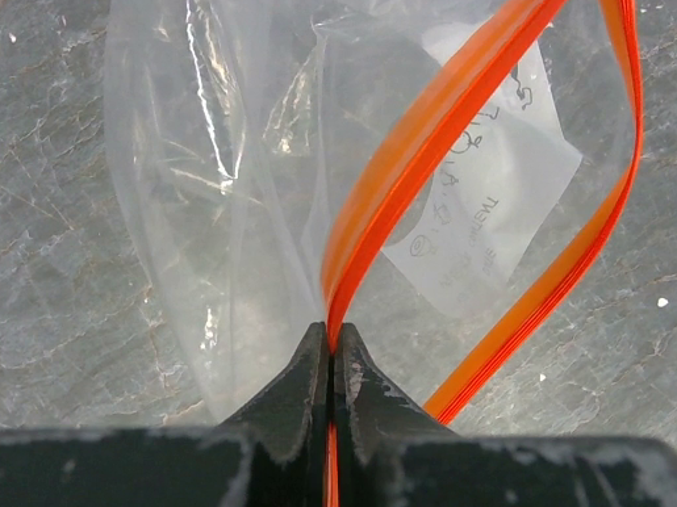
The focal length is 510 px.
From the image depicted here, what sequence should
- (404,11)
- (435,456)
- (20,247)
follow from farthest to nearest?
(20,247), (404,11), (435,456)

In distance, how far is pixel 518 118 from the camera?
0.320 metres

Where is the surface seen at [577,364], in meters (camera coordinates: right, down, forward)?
(0.166, 0.077, 0.352)

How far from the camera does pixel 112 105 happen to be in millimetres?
320

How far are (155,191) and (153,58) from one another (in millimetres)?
81

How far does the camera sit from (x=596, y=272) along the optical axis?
345 mm

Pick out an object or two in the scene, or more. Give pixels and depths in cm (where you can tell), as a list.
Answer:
- bag [241,149]: 32.0 cm
- zipper [438,122]

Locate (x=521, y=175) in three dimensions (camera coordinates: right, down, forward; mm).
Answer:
(116, -50, 327)

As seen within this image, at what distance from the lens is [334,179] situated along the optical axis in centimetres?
31.8

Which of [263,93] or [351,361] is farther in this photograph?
[263,93]

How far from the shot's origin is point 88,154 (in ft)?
1.059

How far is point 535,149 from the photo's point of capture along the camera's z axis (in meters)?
0.326

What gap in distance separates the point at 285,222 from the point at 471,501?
29.9 centimetres

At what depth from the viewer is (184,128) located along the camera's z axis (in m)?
0.320

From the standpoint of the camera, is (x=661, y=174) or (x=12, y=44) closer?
(x=12, y=44)

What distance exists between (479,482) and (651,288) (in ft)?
1.243

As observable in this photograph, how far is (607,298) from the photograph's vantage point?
34.8 centimetres

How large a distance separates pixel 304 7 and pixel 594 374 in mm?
309
